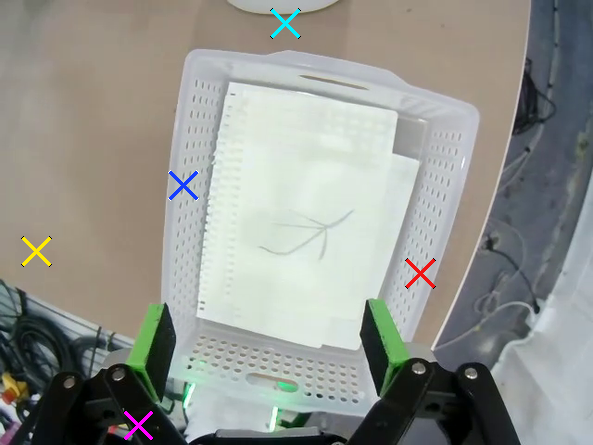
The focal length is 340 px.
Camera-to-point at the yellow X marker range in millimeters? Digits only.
348

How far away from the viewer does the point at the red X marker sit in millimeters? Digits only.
254

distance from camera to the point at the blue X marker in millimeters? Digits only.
250

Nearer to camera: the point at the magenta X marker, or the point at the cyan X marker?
point at the magenta X marker

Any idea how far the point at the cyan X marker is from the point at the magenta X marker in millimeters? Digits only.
306

